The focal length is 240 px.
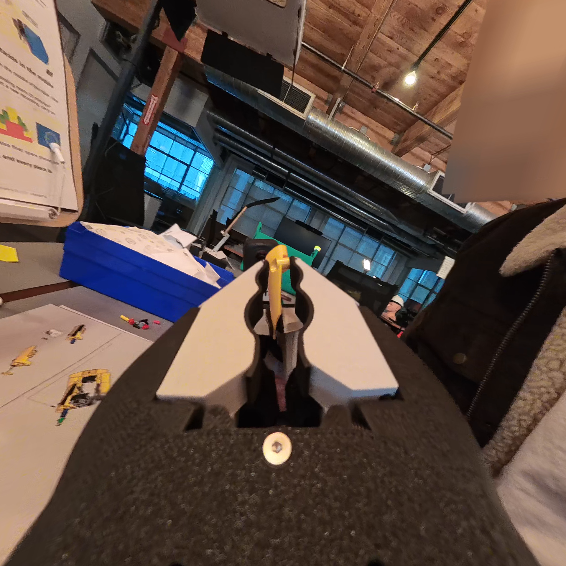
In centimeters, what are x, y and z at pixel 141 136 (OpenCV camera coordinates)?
(-221.5, -228.8, 371.3)

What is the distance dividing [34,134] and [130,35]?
5.72 m

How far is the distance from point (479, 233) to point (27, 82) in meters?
0.60

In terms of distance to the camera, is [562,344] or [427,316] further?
[427,316]

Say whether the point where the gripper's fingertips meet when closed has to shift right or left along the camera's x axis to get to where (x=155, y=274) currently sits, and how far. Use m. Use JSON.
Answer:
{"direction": "left", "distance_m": 0.231}

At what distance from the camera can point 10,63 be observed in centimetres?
24.4

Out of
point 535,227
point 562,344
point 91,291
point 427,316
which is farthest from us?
point 91,291

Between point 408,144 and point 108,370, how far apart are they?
4267 millimetres

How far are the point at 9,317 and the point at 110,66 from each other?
5.98 m

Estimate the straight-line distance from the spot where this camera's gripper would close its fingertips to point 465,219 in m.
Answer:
4.71

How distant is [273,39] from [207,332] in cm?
77.1

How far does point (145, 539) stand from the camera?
3.9 cm

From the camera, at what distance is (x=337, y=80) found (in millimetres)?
3400

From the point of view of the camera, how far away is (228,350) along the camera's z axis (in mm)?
76

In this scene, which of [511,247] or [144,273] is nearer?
[511,247]

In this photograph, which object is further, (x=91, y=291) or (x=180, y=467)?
(x=91, y=291)

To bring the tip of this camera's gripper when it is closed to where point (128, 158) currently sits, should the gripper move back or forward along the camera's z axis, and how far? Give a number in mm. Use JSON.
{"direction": "forward", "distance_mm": 1106}

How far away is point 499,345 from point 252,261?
0.926 ft

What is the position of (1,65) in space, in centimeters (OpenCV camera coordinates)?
(-27.9, -21.6, 23.6)

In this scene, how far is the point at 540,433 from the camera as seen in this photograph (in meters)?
0.20

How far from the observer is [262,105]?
128.73 inches

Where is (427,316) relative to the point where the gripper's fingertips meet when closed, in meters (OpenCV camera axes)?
(0.225, 0.067, 0.218)

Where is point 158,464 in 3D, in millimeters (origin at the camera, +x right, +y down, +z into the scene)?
(-25, 36, 47)

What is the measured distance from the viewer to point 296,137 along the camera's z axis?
15.702 feet

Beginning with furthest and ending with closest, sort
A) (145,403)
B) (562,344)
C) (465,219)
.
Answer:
(465,219), (562,344), (145,403)

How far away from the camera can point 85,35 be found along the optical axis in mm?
3539

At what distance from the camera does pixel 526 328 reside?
0.23 meters
